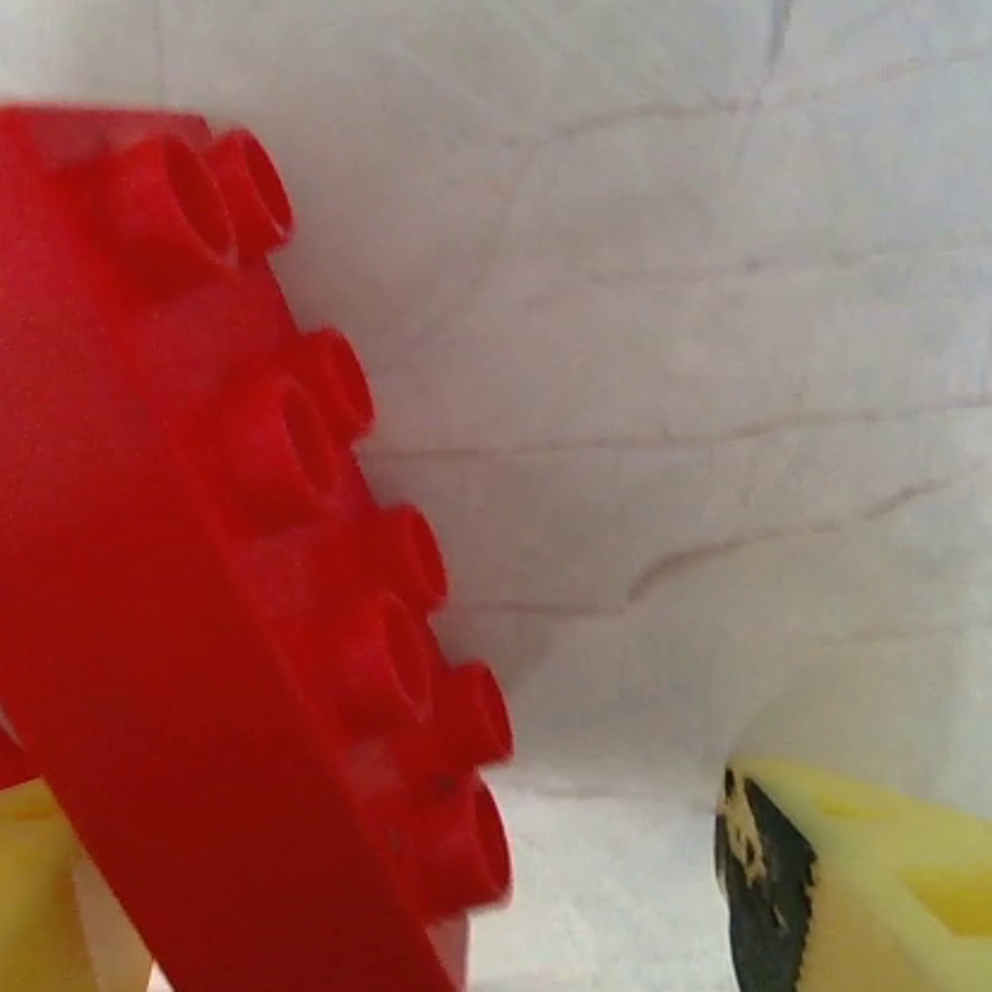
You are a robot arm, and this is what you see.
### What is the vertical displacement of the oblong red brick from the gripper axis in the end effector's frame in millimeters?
44 up

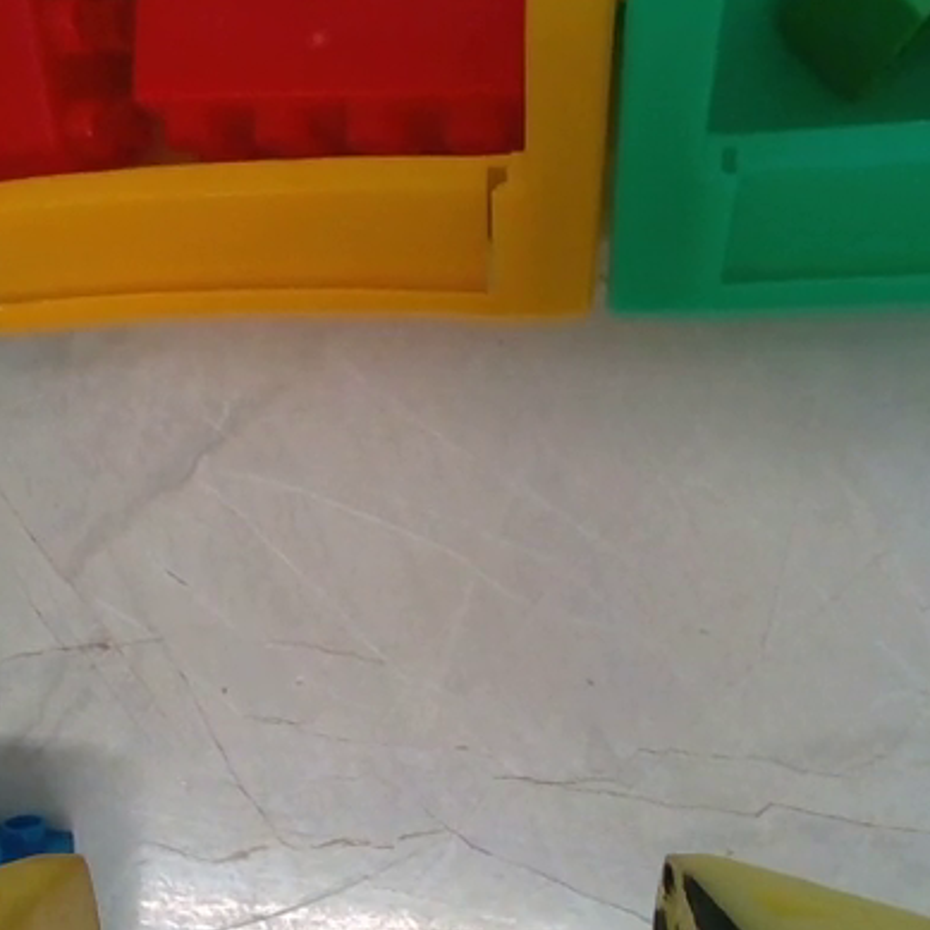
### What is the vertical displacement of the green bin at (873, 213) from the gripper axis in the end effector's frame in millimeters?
58 up

